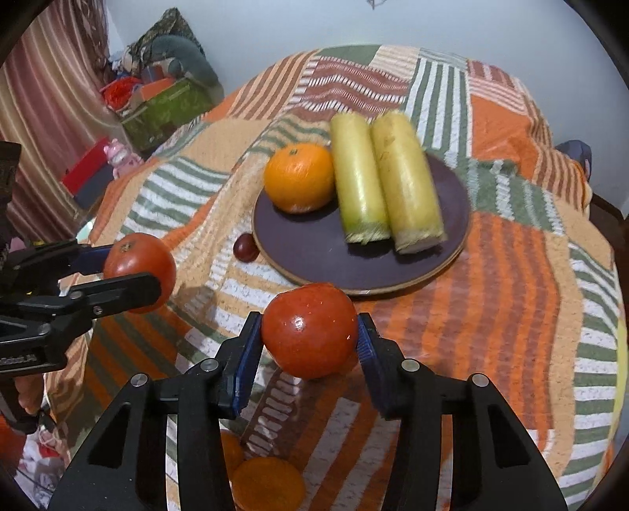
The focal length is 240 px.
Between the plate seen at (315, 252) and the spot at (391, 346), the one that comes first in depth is the spot at (391, 346).
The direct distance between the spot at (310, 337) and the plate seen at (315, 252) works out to 10.3 cm.
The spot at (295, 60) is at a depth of 36.4 cm.
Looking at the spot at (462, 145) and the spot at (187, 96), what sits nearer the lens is the spot at (462, 145).
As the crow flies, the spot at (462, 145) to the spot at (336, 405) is 32.7 cm.
